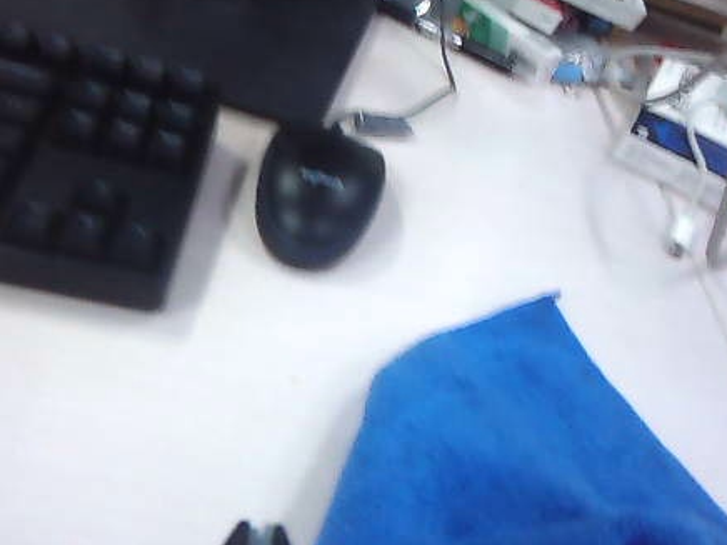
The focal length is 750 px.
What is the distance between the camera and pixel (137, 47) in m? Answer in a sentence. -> I'd say 0.434 metres.
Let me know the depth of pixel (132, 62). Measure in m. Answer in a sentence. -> Pixel (132, 62) sits about 0.359 metres away.
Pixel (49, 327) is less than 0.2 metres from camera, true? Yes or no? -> no
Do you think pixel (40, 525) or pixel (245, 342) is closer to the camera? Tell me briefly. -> Pixel (40, 525), I think.
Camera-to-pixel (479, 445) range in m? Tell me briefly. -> Maybe 0.260 metres.
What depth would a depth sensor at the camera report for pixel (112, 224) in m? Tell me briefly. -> About 0.296 metres.
